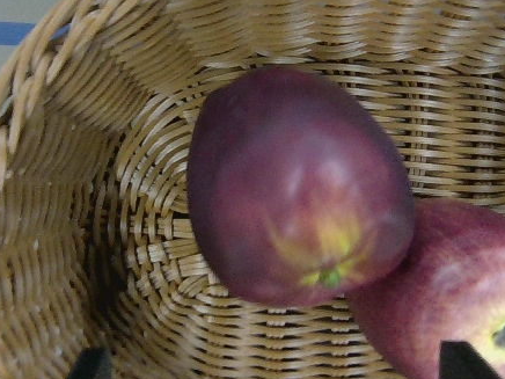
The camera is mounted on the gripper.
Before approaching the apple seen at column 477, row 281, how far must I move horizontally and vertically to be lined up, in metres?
right by 0.072 meters; up by 0.015 meters

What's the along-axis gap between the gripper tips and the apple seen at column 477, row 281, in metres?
~0.024 meters

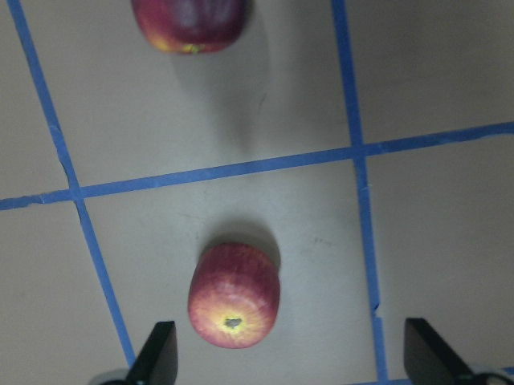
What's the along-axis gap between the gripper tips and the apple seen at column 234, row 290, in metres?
~0.108 meters

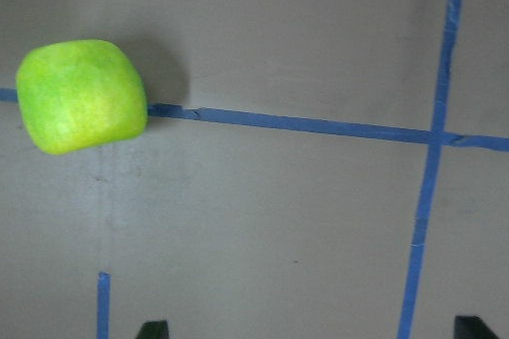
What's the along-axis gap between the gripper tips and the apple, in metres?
~0.140 meters

